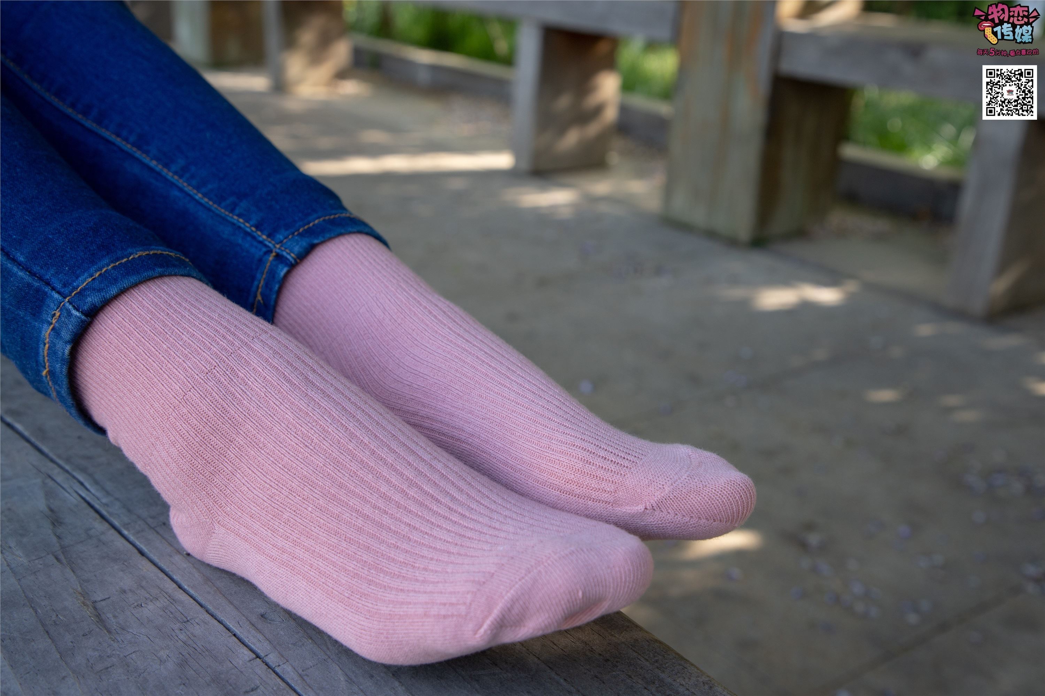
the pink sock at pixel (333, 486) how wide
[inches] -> 4.2 inches
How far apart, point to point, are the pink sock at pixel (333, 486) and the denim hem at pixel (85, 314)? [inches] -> 6.1 inches
